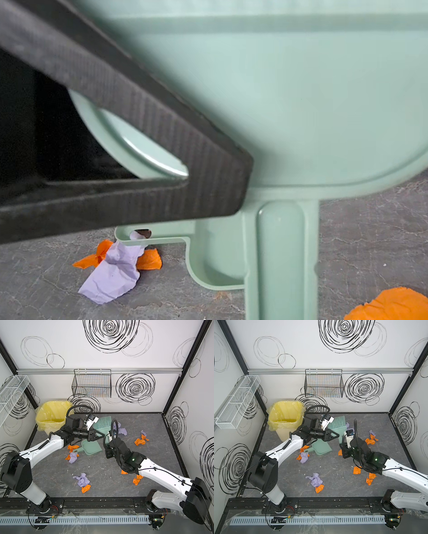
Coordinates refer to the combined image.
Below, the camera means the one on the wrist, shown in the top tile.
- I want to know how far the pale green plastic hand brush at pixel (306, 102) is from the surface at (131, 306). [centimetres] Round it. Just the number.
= 34
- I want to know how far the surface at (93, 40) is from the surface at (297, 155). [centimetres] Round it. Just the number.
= 5
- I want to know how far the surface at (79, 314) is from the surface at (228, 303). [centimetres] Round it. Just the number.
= 18
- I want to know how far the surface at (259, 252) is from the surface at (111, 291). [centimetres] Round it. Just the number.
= 32
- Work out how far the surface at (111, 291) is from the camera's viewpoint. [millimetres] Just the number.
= 355
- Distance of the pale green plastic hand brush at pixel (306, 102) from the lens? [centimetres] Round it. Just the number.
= 8
